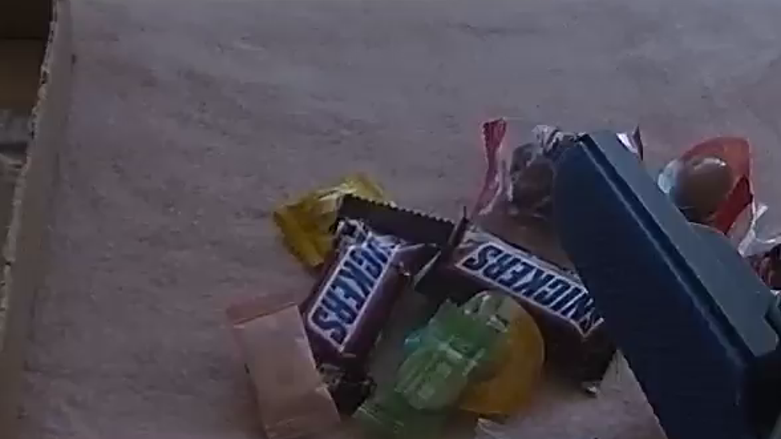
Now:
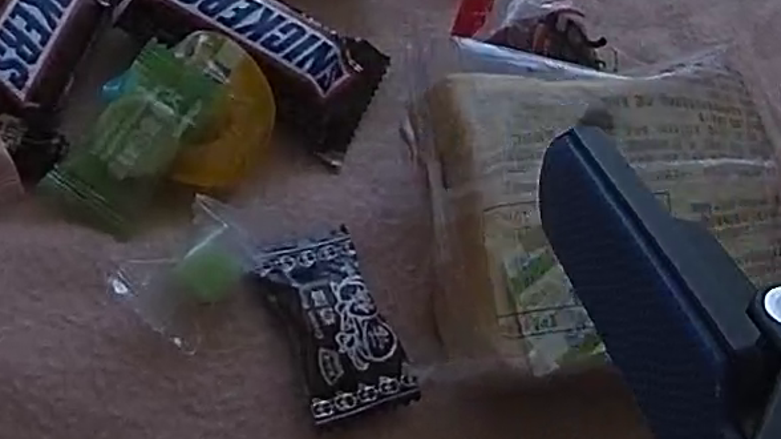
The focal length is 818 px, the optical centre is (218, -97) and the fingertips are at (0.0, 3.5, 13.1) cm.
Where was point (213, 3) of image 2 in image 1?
[495, 268]
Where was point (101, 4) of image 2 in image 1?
[404, 275]
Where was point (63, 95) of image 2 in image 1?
[373, 347]
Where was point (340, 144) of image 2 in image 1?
[597, 374]
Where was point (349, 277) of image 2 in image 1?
out of view
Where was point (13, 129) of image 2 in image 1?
[333, 374]
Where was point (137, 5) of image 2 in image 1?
[433, 274]
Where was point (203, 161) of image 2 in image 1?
[485, 394]
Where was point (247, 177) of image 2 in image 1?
[521, 405]
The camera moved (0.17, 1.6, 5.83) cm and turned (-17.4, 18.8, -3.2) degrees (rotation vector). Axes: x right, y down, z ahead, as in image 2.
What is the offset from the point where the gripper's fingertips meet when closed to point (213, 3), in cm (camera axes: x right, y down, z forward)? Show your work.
Match in image 1: (495, 268)
Lens distortion: too large to triangulate
Depth by eye ≈ 22.6 cm
Right of the camera = (x - centre x) × depth / focal length = (213 - 218) × 22.6 / 818 = -0.1 cm
Down from the camera = (y - centre y) × depth / focal length = (3 - (-97)) × 22.6 / 818 = 2.8 cm
From the fingertips = (right, down, depth) - fingertips = (-0.1, 2.8, 22.6) - (0.0, 3.5, 13.1) = (-0.1, -0.7, 9.5) cm
Between the fingers? no
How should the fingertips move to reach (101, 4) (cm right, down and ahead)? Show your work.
Match in image 1: (404, 275)
Lens distortion: too large to triangulate
Depth by eye ≈ 21.8 cm
Right of the camera = (x - centre x) × depth / focal length = (101 - 218) × 21.8 / 818 = -3.1 cm
Down from the camera = (y - centre y) × depth / focal length = (4 - (-97)) × 21.8 / 818 = 2.7 cm
From the fingertips = (right, down, depth) - fingertips = (-3.1, 2.7, 21.8) - (0.0, 3.5, 13.1) = (-3.1, -0.8, 8.7) cm
Between the fingers? no
